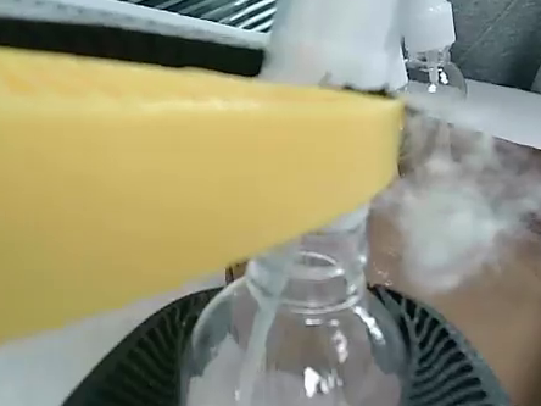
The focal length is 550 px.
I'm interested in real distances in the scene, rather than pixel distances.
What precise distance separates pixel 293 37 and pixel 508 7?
44.8 cm

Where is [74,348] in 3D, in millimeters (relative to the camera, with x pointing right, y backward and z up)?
(-92, -266, -68)

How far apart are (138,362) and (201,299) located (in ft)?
0.071

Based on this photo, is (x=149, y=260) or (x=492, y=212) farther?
(x=492, y=212)

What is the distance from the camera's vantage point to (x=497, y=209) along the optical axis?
309mm

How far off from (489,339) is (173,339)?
19.2 centimetres

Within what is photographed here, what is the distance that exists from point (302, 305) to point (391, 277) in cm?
19.7

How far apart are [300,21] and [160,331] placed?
6.3cm

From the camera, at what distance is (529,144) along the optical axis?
38.9 centimetres

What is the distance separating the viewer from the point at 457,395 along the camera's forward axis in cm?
8.8

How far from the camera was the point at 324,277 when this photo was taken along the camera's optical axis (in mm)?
95

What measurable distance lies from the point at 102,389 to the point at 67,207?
0.056 meters

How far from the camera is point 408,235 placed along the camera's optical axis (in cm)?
30.8

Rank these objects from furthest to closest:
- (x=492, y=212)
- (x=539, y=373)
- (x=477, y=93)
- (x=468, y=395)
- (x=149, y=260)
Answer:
(x=477, y=93)
(x=492, y=212)
(x=539, y=373)
(x=468, y=395)
(x=149, y=260)

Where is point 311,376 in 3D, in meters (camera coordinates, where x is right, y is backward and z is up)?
(0.007, -0.099, -0.032)

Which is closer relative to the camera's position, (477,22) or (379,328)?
(379,328)

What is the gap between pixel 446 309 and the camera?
26.6 cm

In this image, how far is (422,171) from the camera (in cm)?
31.1

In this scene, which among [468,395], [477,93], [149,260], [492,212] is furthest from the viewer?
[477,93]

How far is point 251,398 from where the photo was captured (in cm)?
10.0

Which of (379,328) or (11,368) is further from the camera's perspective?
(11,368)

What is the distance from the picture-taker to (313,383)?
9.9 centimetres

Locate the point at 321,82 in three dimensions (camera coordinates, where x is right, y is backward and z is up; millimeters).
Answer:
(7, -77, 17)
